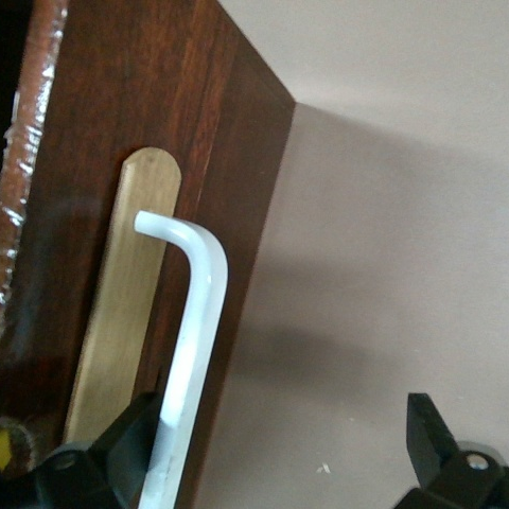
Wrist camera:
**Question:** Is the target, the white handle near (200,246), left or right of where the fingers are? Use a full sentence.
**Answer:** With the gripper as reference, the white handle near (200,246) sits to the left.

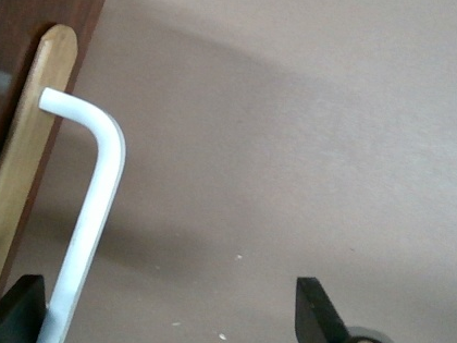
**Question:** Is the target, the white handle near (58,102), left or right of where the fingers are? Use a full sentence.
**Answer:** With the gripper as reference, the white handle near (58,102) sits to the left.

